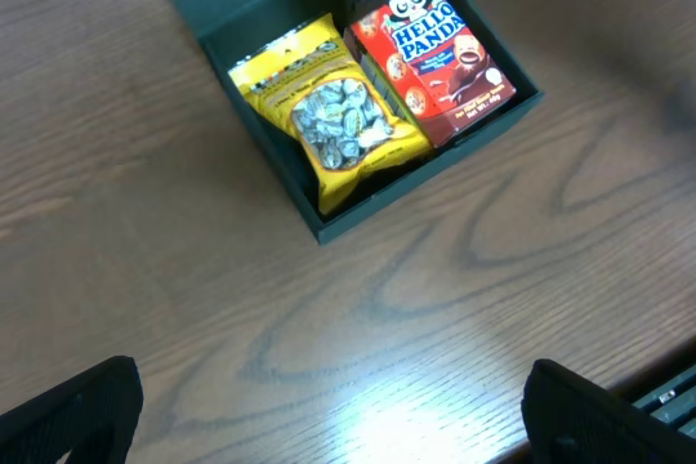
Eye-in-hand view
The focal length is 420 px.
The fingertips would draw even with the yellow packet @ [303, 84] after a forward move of 30.5 cm.
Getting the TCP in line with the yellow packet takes 2.1 cm left and 2.9 cm up.
